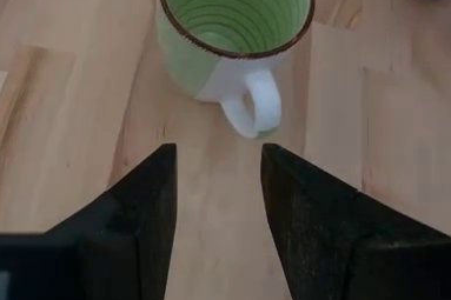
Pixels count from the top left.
Camera frame vertical offset sign from the gripper's centerline for the green mug at pixel 236,4 ... up
lateral move to align with the green mug at pixel 236,4 (centimetres) ... right: 2.1
the white handle at pixel 253,128 axial distance ahead of gripper (centimetres) ... 10.5
